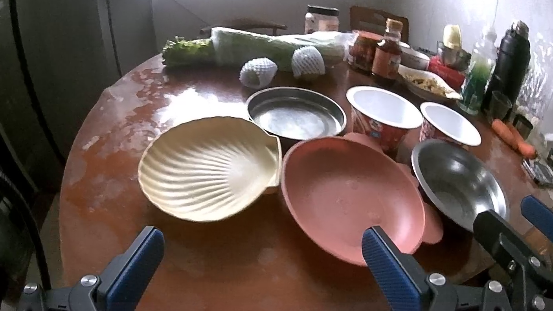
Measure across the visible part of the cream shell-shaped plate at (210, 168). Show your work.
Real size ≈ 14.2 cm
Edges: (138, 181), (282, 157)
Size in the image = √((282 - 138)² + (181 - 157)²) = 146 px
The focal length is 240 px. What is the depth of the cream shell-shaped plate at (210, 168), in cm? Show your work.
Depth = focal length × real size / size in the image = 240 × 14.2 / 146 = 23.3 cm
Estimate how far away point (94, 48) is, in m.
0.655
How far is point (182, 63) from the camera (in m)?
0.480
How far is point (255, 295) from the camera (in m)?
0.159
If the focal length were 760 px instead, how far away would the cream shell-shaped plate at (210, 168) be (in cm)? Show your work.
Depth = focal length × real size / size in the image = 760 × 14.2 / 146 = 73.9 cm
